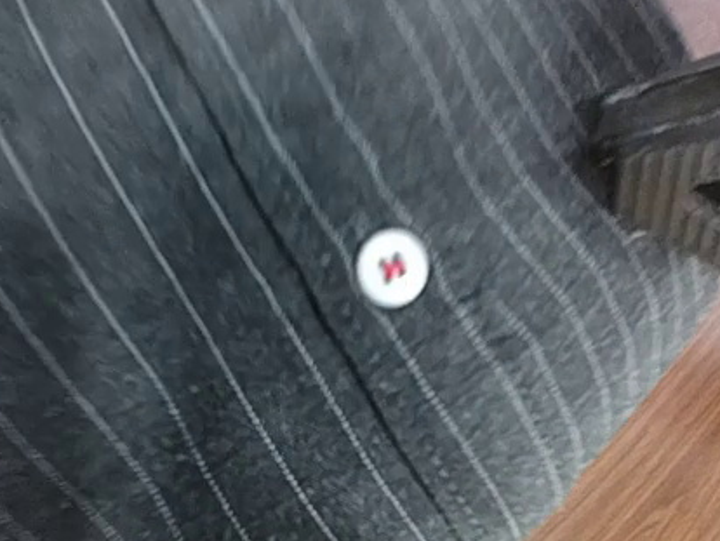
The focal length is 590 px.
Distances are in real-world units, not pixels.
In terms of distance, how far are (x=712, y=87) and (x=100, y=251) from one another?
0.117m

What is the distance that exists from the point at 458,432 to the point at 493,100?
0.210ft

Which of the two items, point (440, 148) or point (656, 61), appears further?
point (656, 61)

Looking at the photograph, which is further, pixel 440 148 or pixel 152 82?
pixel 440 148

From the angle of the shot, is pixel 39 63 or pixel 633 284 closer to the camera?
pixel 39 63

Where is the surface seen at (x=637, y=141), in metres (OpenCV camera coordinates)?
(0.049, -0.023, 0.094)

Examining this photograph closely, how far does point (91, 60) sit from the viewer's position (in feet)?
0.249

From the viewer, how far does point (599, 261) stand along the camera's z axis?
11.6 centimetres

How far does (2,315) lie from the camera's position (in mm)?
72

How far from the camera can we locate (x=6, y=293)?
7.2cm

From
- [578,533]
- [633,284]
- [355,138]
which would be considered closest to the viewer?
[355,138]

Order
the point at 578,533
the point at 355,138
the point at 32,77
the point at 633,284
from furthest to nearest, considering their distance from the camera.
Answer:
the point at 578,533
the point at 633,284
the point at 355,138
the point at 32,77

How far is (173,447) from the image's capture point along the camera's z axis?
0.084 m

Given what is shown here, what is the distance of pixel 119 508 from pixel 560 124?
0.364 ft

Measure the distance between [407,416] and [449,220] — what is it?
0.115ft

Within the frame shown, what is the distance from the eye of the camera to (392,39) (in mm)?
99

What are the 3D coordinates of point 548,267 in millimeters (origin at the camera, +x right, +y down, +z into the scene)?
(37, -1, 110)

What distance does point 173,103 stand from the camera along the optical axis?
8.2cm

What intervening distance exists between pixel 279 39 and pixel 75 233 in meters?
0.043

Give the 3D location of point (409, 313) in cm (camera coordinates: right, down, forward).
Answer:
(0.8, 0.7, 9.8)

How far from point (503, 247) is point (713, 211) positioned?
0.040m

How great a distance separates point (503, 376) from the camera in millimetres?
105

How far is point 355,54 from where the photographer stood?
95 mm
